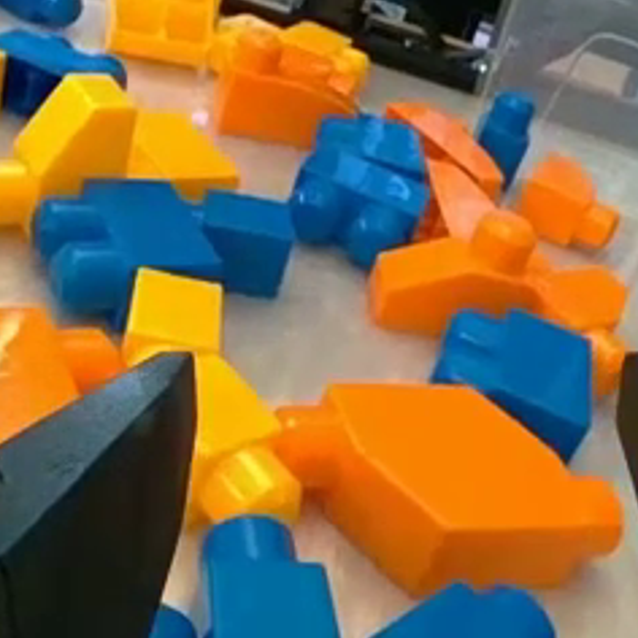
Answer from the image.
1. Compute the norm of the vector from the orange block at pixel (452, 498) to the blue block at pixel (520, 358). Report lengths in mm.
93 millimeters
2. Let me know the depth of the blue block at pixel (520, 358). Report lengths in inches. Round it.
14 inches
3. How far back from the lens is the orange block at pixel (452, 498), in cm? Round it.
27 centimeters
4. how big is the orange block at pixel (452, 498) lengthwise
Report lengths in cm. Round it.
10 centimeters
